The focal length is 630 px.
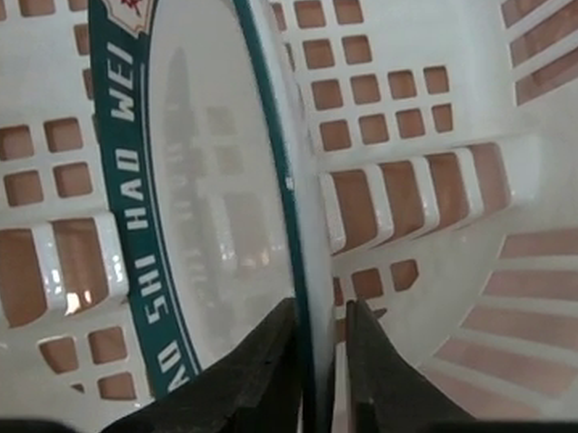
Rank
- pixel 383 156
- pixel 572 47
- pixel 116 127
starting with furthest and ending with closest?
1. pixel 383 156
2. pixel 572 47
3. pixel 116 127

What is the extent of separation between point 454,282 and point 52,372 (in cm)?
20.0

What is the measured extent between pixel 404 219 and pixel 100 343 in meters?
0.153

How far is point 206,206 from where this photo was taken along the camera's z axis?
0.764 feet

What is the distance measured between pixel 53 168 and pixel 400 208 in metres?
0.162

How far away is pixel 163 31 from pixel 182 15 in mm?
12

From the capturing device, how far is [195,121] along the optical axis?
22.0cm

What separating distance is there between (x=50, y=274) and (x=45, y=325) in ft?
0.150

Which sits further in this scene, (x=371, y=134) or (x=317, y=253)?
(x=371, y=134)

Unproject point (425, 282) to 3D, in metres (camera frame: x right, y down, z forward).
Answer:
(0.073, 0.035, 0.332)

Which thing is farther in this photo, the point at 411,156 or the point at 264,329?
the point at 411,156

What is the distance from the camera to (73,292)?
10.63 inches

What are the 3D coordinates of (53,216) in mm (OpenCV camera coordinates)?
(-108, 0, 303)

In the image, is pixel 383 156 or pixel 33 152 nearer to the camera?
pixel 33 152

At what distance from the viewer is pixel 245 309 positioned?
0.736ft

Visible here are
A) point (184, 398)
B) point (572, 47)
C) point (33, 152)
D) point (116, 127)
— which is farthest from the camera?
point (33, 152)

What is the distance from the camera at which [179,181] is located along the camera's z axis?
0.237 metres

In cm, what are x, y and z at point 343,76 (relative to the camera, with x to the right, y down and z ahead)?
(2.9, -7.4, 33.5)

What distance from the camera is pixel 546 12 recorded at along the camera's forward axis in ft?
0.982

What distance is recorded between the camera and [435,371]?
288 mm

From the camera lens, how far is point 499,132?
0.333 m

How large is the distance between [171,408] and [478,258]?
26.5 centimetres

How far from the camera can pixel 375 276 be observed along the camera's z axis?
0.328m
